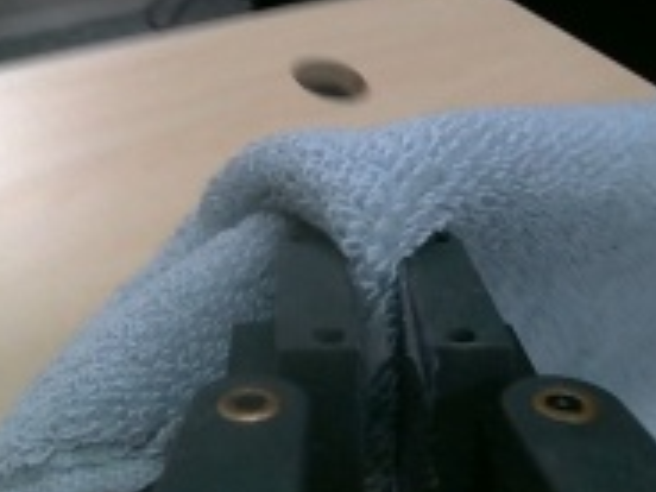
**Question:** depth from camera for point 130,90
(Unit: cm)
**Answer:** It's roughly 43.4 cm from the lens.

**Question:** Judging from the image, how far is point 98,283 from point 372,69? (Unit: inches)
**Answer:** 10.5 in

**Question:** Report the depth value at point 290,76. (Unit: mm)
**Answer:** Estimated at 486 mm.

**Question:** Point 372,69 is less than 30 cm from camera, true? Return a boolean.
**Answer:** false

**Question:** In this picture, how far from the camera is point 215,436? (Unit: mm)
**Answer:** 66 mm.

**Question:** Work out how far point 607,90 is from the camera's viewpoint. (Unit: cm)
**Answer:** Looks like 57.8 cm.

